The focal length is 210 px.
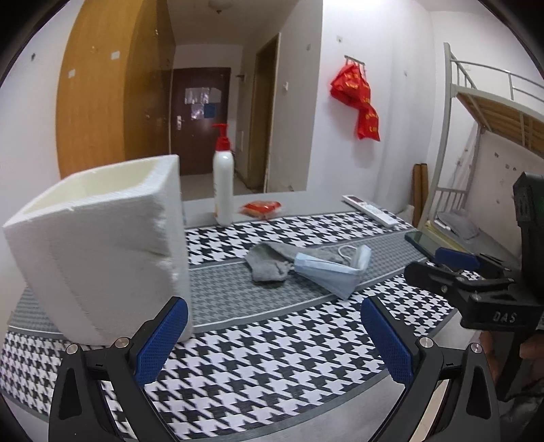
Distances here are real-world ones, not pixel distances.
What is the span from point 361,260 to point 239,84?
3919 millimetres

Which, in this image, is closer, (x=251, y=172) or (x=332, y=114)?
(x=332, y=114)

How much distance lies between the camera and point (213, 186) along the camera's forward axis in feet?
10.00

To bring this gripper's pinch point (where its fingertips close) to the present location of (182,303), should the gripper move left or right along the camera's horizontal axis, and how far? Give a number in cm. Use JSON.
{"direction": "left", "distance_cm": 4.9}

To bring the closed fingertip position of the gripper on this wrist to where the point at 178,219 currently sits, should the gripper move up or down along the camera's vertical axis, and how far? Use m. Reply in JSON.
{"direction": "up", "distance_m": 0.054}

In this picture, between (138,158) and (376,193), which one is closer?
(138,158)

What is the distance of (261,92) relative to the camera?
7.542 ft

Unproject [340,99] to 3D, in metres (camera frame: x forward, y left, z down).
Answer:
(1.193, -0.471, -0.969)

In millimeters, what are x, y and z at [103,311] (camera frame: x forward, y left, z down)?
(136, 156, 69)

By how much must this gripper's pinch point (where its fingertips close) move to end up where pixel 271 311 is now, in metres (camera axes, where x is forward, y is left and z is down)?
(0.111, 0.002, 0.056)

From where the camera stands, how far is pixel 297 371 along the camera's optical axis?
6.87 inches

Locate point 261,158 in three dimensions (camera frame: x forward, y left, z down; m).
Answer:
(2.791, 0.174, -1.084)

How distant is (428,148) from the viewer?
1.78m

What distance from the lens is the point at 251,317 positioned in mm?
232

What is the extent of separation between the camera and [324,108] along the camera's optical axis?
1.24 metres

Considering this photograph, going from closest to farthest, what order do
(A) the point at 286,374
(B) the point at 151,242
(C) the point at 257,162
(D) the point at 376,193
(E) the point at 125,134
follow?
(B) the point at 151,242 → (A) the point at 286,374 → (E) the point at 125,134 → (D) the point at 376,193 → (C) the point at 257,162

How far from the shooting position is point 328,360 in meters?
0.18

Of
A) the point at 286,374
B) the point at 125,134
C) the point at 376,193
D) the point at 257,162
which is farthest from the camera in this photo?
the point at 257,162

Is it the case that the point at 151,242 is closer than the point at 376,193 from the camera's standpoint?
Yes

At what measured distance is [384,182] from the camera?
5.806 feet

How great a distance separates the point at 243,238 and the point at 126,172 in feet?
0.76

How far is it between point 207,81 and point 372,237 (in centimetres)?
388.5

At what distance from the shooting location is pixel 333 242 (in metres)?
0.39

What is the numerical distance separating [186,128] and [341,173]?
298.1 cm

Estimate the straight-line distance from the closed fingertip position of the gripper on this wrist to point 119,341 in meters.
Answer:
0.10

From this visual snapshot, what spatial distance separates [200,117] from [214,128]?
0.35m

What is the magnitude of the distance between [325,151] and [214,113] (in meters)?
2.78
